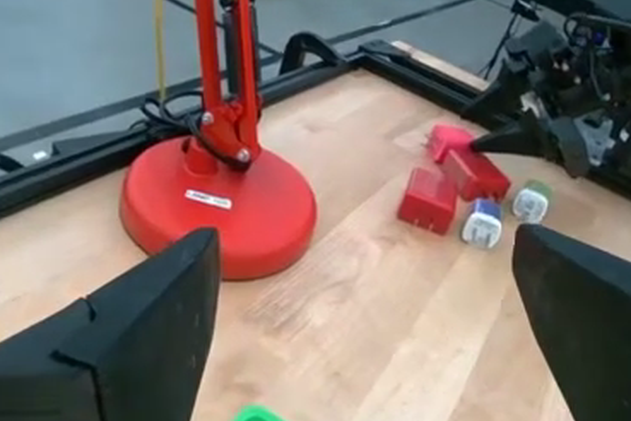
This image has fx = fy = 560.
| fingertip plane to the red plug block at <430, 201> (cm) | 33 |
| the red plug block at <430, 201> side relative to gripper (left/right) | right |
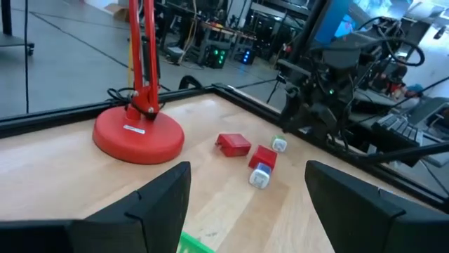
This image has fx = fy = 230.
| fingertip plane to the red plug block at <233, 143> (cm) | 30 |
